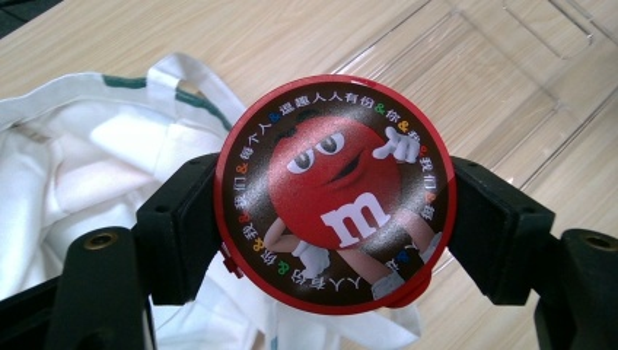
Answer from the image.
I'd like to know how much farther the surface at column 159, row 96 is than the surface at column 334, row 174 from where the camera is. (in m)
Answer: 0.169 m more distance.
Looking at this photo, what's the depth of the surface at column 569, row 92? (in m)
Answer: 0.332 m.
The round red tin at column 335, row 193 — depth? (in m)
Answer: 0.074 m or so.
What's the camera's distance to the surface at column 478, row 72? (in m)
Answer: Around 0.333 m.
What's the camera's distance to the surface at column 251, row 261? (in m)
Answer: That's 0.074 m.
